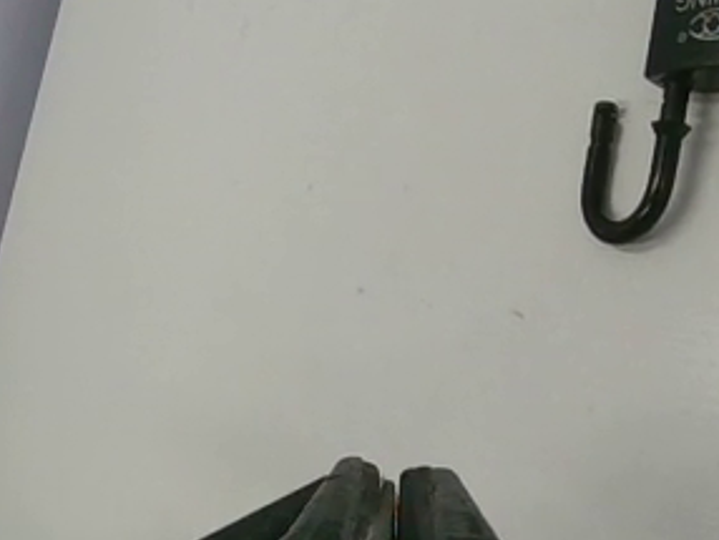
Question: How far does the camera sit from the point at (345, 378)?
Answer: Approximately 42.7 cm

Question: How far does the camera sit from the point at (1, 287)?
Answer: Approximately 73.1 cm

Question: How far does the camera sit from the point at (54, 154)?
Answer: Approximately 71.4 cm

